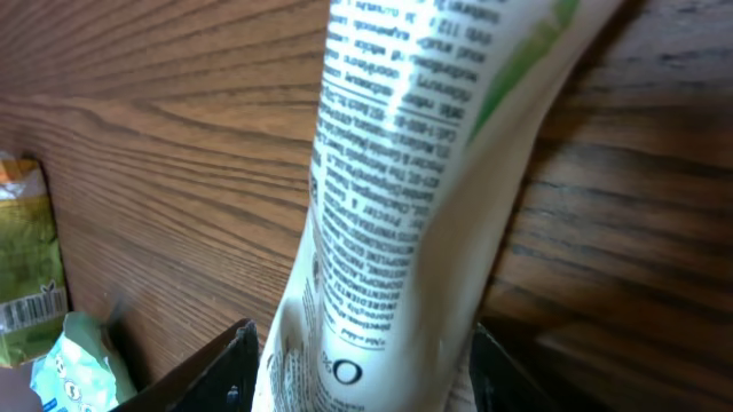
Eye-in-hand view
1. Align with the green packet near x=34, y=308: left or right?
Left!
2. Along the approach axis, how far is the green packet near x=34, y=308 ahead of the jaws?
Looks like 12.3 centimetres.
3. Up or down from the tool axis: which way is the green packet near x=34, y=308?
Go down.
